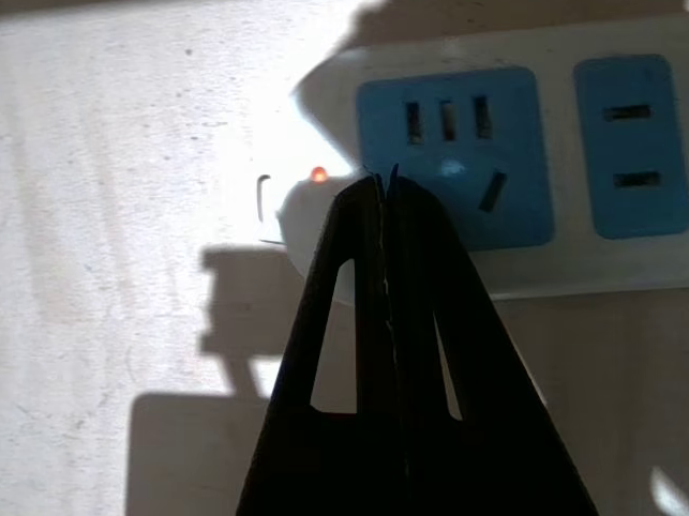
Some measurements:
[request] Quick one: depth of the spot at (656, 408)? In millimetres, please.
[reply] 155mm
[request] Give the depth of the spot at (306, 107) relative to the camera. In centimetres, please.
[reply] 13.5cm
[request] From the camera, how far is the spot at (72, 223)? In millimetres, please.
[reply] 168mm
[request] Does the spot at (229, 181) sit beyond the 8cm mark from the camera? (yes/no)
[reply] Yes
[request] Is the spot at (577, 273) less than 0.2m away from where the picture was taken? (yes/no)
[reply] Yes
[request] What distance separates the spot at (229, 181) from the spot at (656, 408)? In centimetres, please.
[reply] 10.9cm
